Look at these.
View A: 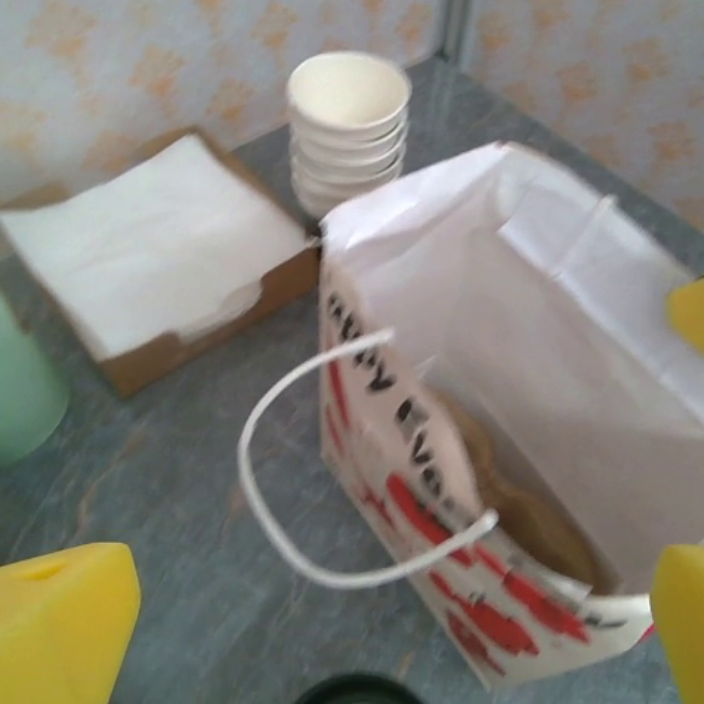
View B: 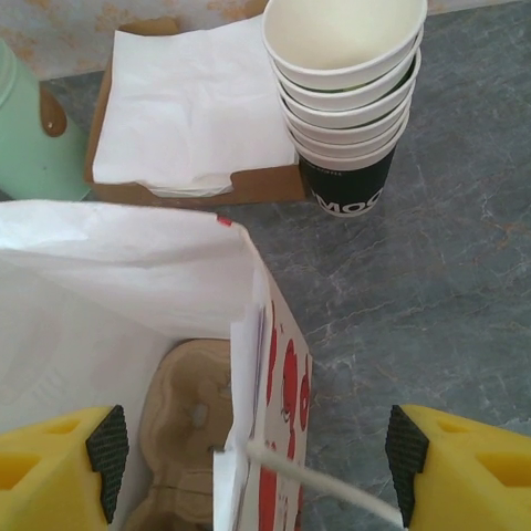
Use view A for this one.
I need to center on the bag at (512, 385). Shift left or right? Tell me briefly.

In the photo, the bag at (512, 385) is found to the right of the gripper.

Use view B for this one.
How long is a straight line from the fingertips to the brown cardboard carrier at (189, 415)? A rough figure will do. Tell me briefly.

The distance separating the brown cardboard carrier at (189, 415) from the fingertips is 26 centimetres.

